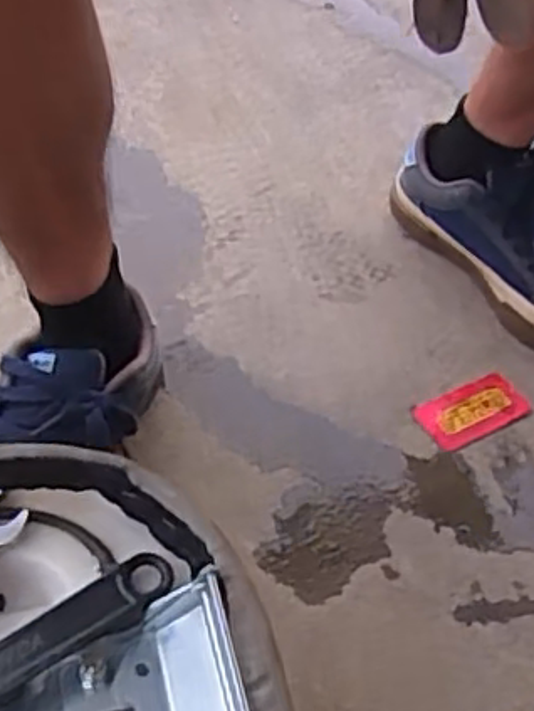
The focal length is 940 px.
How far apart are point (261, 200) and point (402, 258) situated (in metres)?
0.15

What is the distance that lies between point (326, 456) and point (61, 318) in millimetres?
219

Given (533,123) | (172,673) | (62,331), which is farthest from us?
(533,123)

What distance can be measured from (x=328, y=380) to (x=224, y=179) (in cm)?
28.2

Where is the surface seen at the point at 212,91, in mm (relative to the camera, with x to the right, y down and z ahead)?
(-60, -296, 1065)

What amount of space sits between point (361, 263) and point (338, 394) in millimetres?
166

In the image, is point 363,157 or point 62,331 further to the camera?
point 363,157

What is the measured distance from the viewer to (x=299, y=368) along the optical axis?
77.0 centimetres

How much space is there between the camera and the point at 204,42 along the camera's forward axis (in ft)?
3.75

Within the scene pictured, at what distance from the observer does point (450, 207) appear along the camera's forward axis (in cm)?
80.0

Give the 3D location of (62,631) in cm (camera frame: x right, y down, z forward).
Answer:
(-8.5, 11.5, 40.5)

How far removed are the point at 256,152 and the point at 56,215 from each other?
468 mm

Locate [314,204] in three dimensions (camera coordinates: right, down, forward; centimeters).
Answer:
(4.8, -14.9, 92.7)

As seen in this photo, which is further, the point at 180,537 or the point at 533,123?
the point at 533,123

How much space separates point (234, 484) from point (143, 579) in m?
0.28

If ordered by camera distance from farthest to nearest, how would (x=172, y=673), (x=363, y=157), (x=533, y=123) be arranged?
(x=363, y=157)
(x=533, y=123)
(x=172, y=673)

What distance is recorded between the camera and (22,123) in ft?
1.63

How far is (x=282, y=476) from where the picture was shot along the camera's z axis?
2.306ft

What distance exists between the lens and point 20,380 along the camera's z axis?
635mm

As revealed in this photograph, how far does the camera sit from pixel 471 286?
2.777ft

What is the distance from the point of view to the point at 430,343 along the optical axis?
2.629 feet

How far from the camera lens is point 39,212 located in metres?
0.54

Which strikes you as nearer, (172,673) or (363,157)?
(172,673)
